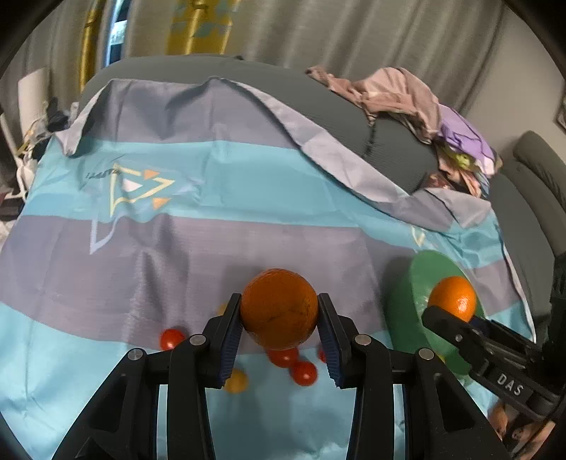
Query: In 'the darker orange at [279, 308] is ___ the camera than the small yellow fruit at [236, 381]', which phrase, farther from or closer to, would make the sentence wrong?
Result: farther from
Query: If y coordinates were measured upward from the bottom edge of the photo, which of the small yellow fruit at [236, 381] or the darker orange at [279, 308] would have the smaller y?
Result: the small yellow fruit
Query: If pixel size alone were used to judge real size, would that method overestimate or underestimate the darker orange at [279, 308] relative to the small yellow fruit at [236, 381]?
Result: overestimate
